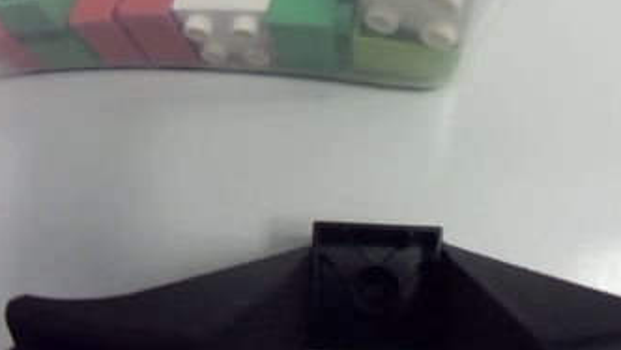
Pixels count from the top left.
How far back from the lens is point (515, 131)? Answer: Roughly 12.8 centimetres.
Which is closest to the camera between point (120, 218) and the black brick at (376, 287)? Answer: The black brick at (376, 287).
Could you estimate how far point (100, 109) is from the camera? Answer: Roughly 15.0 centimetres.
